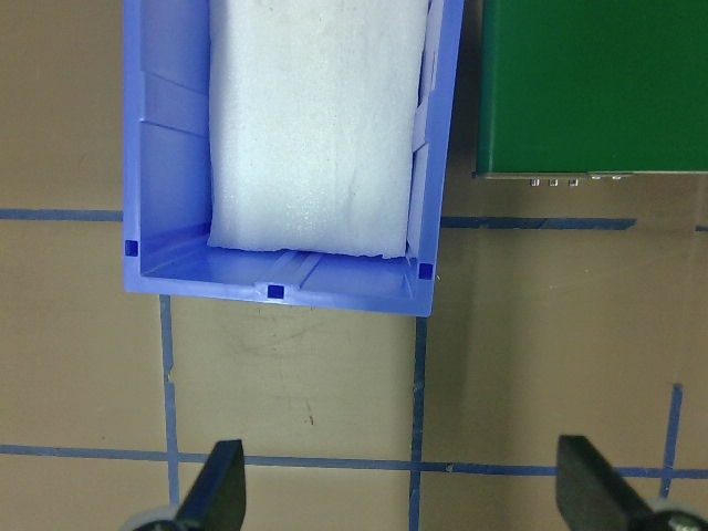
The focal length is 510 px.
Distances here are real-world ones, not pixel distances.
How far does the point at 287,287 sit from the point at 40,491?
0.406 meters

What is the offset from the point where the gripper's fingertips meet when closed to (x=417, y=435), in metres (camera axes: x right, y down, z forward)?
(0.046, 0.105, 0.335)

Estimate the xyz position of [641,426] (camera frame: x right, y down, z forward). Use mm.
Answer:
(269, 150, 484)

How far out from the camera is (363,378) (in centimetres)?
48.7

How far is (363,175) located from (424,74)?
9.0cm

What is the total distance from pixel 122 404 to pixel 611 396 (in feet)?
1.540

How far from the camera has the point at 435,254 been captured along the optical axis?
1.056 feet

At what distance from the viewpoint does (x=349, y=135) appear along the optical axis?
415 mm

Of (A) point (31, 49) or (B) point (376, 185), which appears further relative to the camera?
(A) point (31, 49)

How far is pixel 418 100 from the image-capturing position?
0.411 metres

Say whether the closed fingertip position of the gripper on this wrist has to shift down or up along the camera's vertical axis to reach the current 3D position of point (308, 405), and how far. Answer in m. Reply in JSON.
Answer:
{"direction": "down", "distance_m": 0.076}

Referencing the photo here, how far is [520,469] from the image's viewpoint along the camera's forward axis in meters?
0.497

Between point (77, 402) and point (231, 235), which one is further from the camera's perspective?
point (77, 402)

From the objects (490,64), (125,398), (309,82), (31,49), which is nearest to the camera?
(490,64)

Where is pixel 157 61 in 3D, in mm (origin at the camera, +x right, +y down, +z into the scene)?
(-129, -133, 332)

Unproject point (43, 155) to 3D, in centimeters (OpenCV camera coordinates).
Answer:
(-28.4, -10.2, 46.4)

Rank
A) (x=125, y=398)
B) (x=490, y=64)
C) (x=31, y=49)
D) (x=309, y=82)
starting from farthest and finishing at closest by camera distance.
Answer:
(x=125, y=398) → (x=31, y=49) → (x=309, y=82) → (x=490, y=64)

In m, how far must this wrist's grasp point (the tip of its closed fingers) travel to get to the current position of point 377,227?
0.281

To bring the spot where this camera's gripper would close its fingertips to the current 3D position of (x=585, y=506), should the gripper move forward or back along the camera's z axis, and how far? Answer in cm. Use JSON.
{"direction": "back", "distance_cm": 3.3}

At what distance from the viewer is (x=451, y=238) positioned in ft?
1.512

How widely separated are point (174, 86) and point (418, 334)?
0.951 ft

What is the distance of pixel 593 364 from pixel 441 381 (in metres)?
0.140

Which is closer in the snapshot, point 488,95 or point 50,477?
point 488,95

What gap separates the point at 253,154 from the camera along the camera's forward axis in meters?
0.419

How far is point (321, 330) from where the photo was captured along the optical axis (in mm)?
481

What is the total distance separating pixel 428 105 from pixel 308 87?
0.136 meters

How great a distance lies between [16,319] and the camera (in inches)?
19.41
